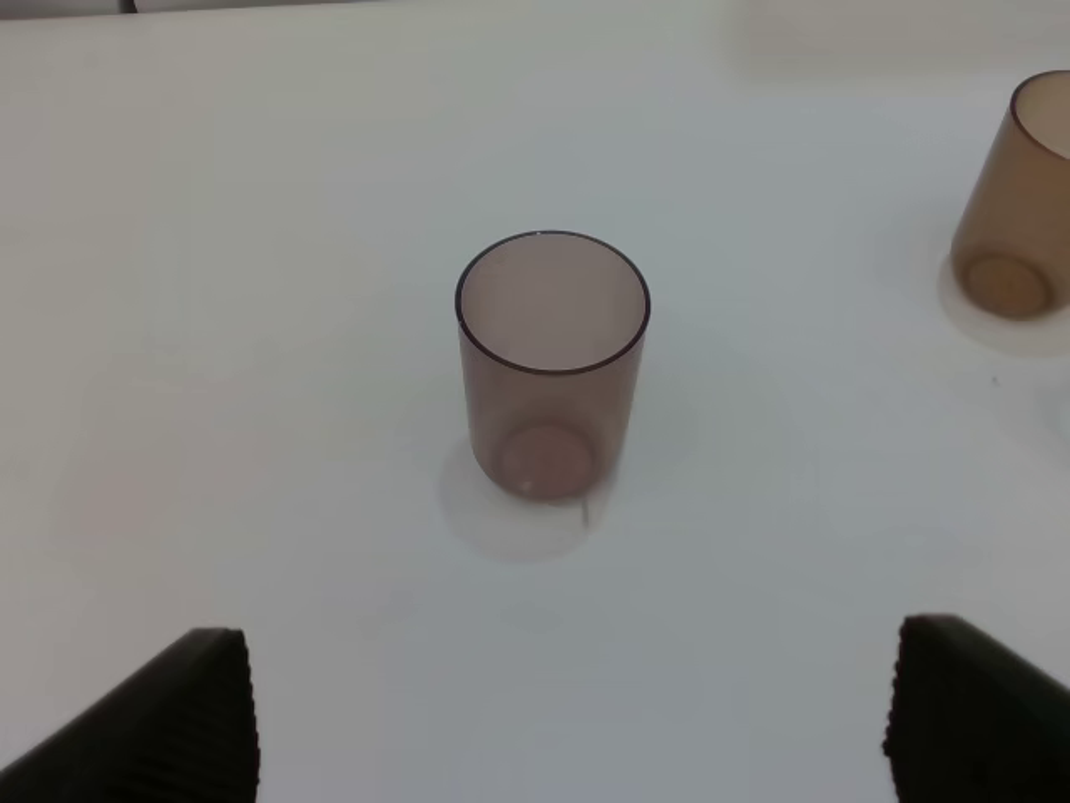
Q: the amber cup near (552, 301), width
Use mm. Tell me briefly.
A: Maybe 60 mm.
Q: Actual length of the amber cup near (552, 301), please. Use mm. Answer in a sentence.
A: I'd guess 104 mm.
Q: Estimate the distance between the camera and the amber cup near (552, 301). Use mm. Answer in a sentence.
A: Its depth is about 371 mm.
